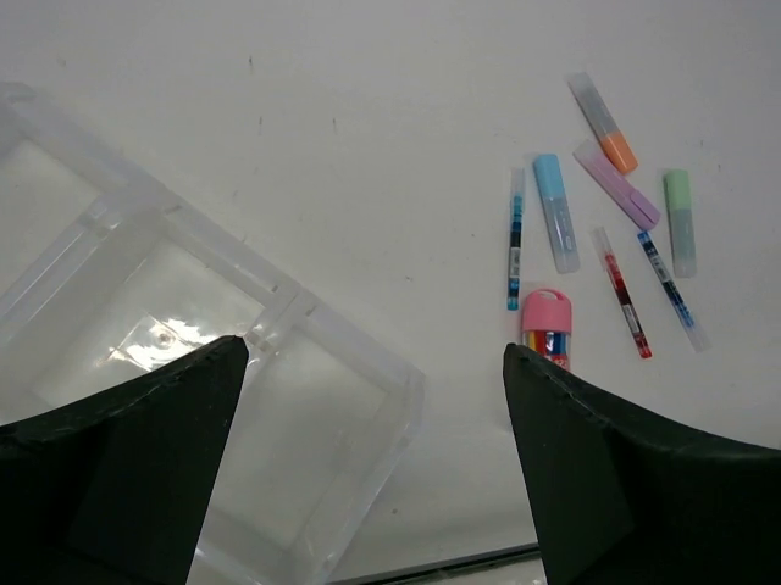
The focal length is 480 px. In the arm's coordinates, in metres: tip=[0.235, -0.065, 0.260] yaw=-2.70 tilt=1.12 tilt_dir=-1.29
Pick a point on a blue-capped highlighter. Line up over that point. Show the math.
Blue-capped highlighter: at (546, 163)
Where the gripper would land: (289, 378)
Gap right in the image ≈ 0.235 m
Gap up in the image ≈ 0.212 m
Image right, in the arm's axes = (cos(yaw), sin(yaw)) = (cos(-2.70), sin(-2.70)) = (-0.904, -0.427)
Image up, in the arm's axes = (-sin(yaw), cos(yaw)) = (0.427, -0.904)
Move = gap right * image right + gap up * image up = 0.235 * (-0.904, -0.427) + 0.212 * (0.427, -0.904) = (-0.122, -0.292) m
Target = tip + move = (0.235, -0.065) + (-0.122, -0.292) = (0.113, -0.357) m
Length of the move = sqrt((-0.122)^2 + (-0.292)^2) = 0.316 m
Lined up to begin with (within 0.02 m)? 0.316 >= 0.02, so no
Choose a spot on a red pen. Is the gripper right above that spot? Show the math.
Red pen: at (601, 237)
Where the gripper would land: (289, 378)
Gap right in the image ≈ 0.306 m
Gap up in the image ≈ 0.149 m
Image right, in the arm's axes = (cos(yaw), sin(yaw)) = (cos(-2.70), sin(-2.70)) = (-0.904, -0.427)
Image up, in the arm's axes = (-sin(yaw), cos(yaw)) = (0.427, -0.904)
Move = gap right * image right + gap up * image up = 0.306 * (-0.904, -0.427) + 0.149 * (0.427, -0.904) = (-0.213, -0.265) m
Target = tip + move = (0.235, -0.065) + (-0.213, -0.265) = (0.022, -0.330) m
Length of the move = sqrt((-0.213)^2 + (-0.265)^2) = 0.340 m
Lined up (within 0.02 m)? 0.340 >= 0.02, so no
